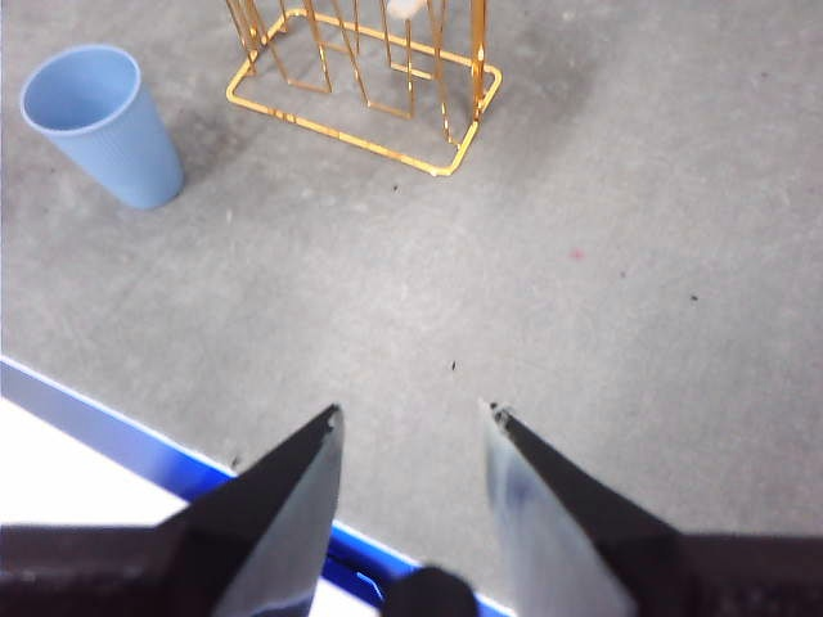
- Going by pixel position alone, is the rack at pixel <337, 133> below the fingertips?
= no
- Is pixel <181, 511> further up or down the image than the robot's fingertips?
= down
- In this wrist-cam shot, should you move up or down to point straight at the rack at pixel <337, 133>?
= up
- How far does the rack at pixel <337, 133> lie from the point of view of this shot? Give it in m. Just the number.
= 0.506
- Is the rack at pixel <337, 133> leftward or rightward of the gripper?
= left
